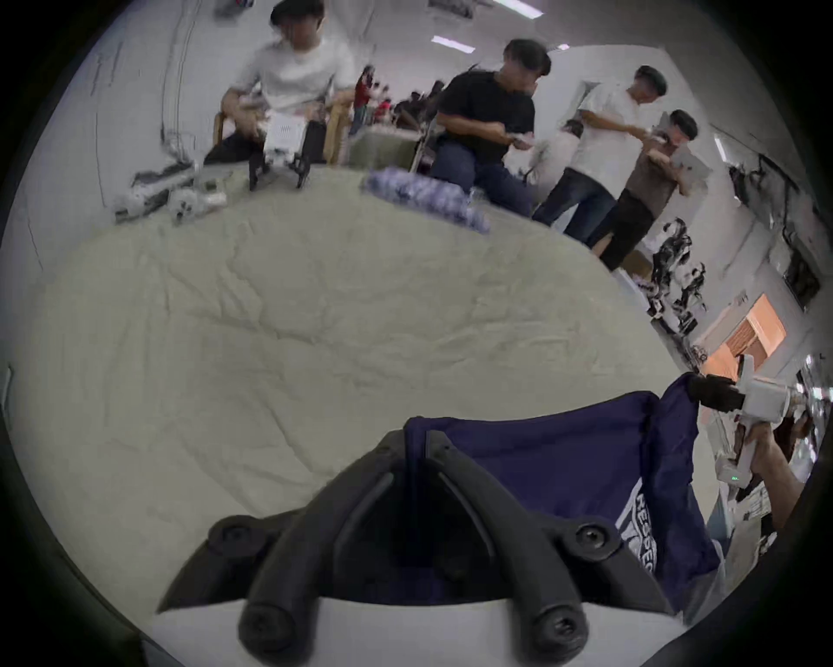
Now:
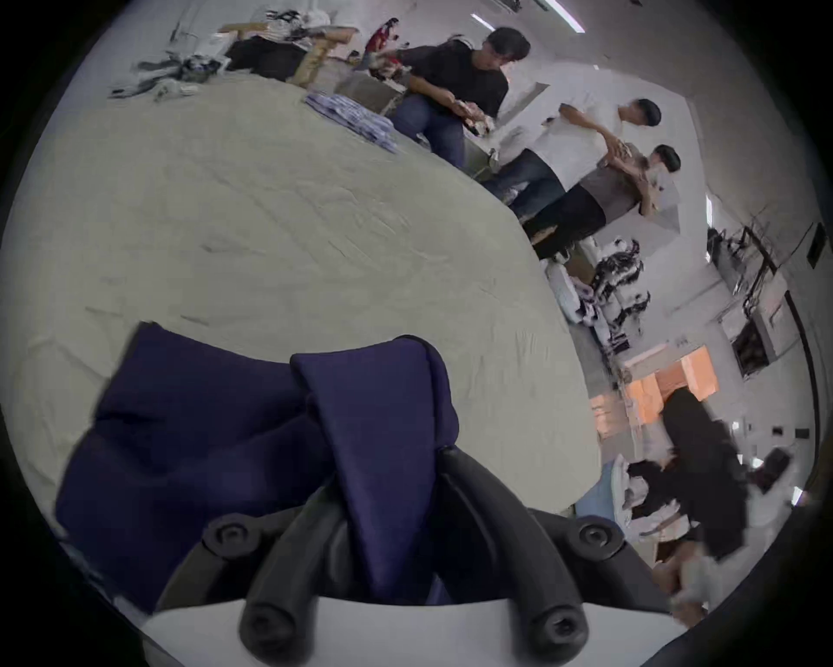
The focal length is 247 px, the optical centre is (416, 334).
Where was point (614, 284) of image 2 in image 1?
[672, 269]
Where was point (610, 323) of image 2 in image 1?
[675, 307]
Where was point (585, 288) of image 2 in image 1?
[648, 285]
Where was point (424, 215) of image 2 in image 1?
[566, 315]
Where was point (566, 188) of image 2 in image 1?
[616, 197]
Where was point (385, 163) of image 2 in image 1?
[500, 256]
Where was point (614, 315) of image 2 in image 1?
[675, 298]
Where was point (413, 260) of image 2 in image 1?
[593, 387]
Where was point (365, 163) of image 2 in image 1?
[491, 267]
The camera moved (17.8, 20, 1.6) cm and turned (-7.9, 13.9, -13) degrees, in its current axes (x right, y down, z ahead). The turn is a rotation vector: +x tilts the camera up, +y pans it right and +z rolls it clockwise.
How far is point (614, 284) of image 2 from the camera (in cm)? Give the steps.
In image 1: (672, 269)
Lens distortion: too large to triangulate
Estimated depth ≈ 229.7 cm
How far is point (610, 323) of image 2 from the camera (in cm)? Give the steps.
In image 1: (675, 307)
Lens distortion: too large to triangulate
Estimated depth ≈ 330.7 cm
